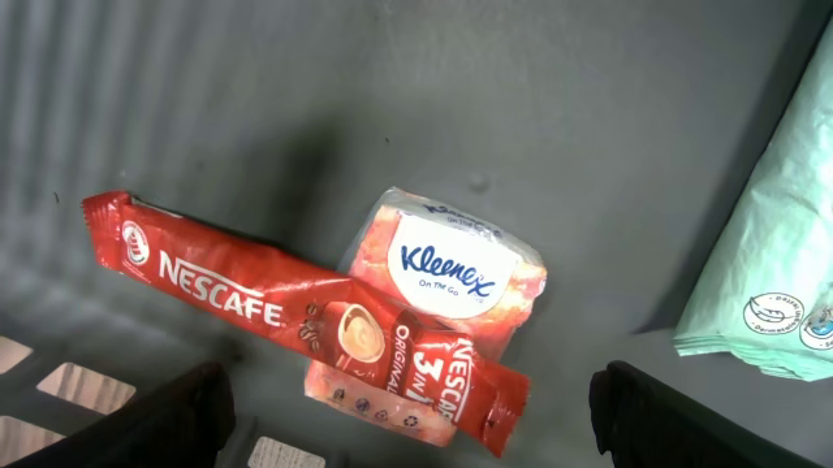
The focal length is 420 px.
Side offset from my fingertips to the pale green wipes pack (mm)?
101 to the right
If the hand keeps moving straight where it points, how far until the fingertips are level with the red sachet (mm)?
36
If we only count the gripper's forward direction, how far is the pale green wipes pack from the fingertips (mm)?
30
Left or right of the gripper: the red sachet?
left
